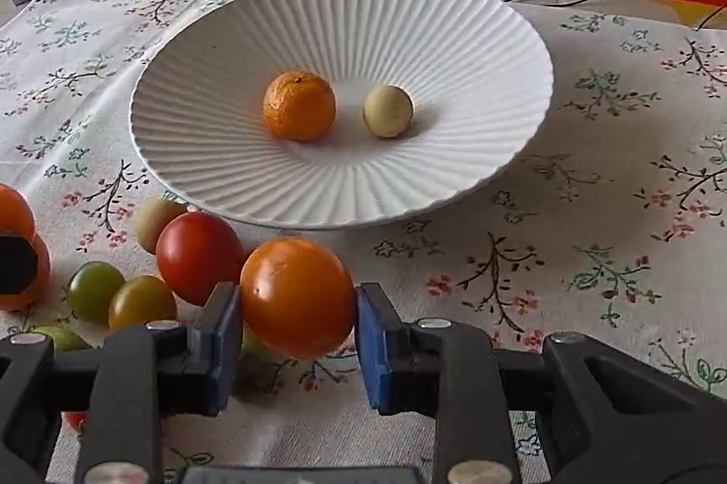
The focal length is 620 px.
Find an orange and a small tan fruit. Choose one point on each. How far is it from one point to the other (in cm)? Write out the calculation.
Orange: at (299, 98), depth ~ 29.8 cm
Small tan fruit: at (386, 110), depth ~ 29.3 cm
Difference in the image plane ~ 4.2 cm
Depth difference = 29.8 - 29.3 = 0.5 cm
Straight-line distance = sqrt(difference in the image plane**2 + depth difference**2) = sqrt(4.2**2 + 0.5**2) = 4.2 cm
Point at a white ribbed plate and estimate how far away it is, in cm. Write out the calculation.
Location: (474, 69)
Opposite edges: (131, 128), (552, 72)
Size in pixels = sqrt((552 - 131)**2 + (128 - 72)**2) = 425 px
Actual size ~ 19.8 cm
Distance = focal length * actual size / size in pixels = 620 * 19.8 / 425 = 28.9 cm
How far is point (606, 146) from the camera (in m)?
0.278
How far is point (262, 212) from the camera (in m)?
0.235
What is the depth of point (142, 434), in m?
0.065
